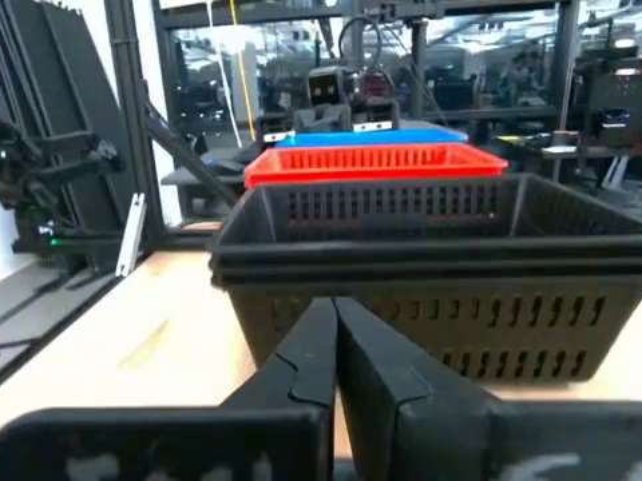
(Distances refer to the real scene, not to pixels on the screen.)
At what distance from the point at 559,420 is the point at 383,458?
37mm

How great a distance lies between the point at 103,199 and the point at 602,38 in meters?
4.019

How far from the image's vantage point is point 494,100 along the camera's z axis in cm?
377.1

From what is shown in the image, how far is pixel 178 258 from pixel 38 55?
2728 millimetres

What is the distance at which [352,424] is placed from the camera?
0.085 meters

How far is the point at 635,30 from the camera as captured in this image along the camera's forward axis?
3.517m

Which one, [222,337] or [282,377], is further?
[222,337]

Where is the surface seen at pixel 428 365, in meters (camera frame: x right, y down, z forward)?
(0.017, 0.020, 0.071)

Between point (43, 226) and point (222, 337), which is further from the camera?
point (43, 226)

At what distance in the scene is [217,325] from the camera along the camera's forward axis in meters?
0.507

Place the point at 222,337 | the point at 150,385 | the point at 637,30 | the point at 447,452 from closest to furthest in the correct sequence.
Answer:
the point at 447,452, the point at 150,385, the point at 222,337, the point at 637,30

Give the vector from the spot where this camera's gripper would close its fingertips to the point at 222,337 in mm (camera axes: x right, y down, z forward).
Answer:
(-115, 90, 372)

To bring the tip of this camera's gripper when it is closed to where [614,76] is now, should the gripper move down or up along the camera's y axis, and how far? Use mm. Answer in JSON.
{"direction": "up", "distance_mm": 805}

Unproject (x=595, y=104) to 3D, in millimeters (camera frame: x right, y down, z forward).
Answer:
(1345, -667, 2198)

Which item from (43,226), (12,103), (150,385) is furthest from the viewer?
(12,103)

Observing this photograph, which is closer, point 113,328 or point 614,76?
point 113,328

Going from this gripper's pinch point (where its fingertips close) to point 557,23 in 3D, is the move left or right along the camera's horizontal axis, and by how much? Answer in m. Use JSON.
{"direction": "right", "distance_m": 1.857}

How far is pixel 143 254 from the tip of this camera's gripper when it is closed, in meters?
0.739

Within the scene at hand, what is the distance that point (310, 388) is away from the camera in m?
0.062

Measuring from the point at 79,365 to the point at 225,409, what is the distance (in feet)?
1.583

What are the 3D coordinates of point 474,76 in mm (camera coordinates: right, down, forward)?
(1303, -1402, 3783)

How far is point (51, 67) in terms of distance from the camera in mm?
2706

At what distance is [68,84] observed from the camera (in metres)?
2.800

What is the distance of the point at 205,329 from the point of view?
501mm

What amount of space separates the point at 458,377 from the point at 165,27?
15.399ft

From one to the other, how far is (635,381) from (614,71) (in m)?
2.272

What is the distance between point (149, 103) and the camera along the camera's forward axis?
74.0 cm
